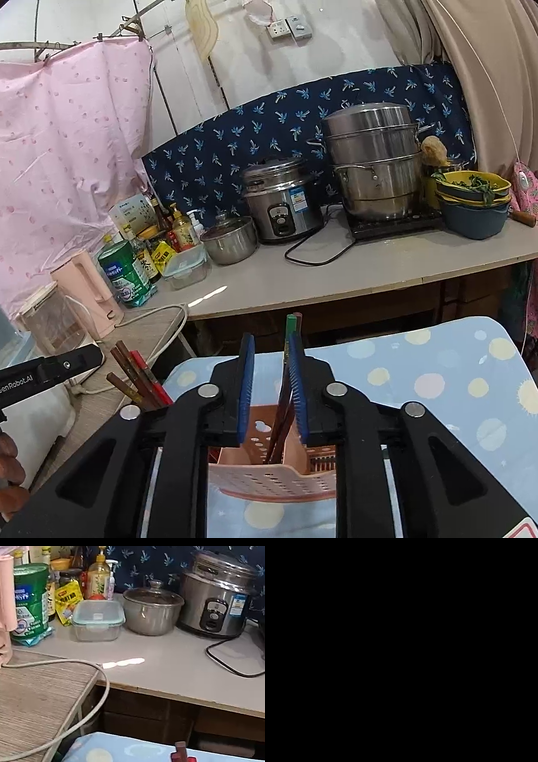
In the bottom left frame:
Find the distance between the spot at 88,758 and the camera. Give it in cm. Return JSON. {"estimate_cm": 41.4}
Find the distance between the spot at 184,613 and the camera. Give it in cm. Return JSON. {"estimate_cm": 79.9}
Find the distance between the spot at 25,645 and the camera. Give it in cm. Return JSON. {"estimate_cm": 66.9}
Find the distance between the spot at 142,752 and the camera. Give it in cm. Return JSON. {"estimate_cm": 42.8}
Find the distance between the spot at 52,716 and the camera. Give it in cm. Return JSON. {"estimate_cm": 41.1}
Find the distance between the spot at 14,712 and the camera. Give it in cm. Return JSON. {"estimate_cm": 41.6}
